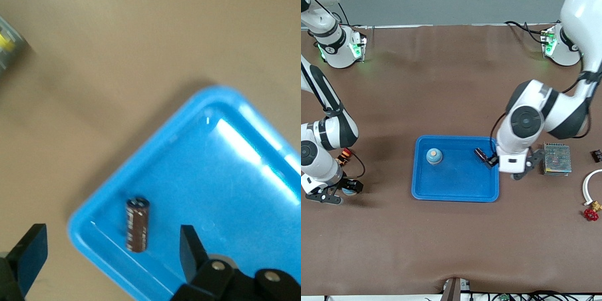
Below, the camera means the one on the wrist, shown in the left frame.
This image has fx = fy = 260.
Identify whether the electrolytic capacitor near (138, 224) is left or right of the gripper in the image. Answer in a sentence.
Answer:
Relative to the end effector, the electrolytic capacitor near (138, 224) falls on the right.
How far ahead, along the approach direction, is the electrolytic capacitor near (138, 224) from the gripper fingers (millimetres)? Answer in a sentence.
Answer:
Depth-wise, along the approach, the electrolytic capacitor near (138, 224) lies in front of the fingers by 131 millimetres.
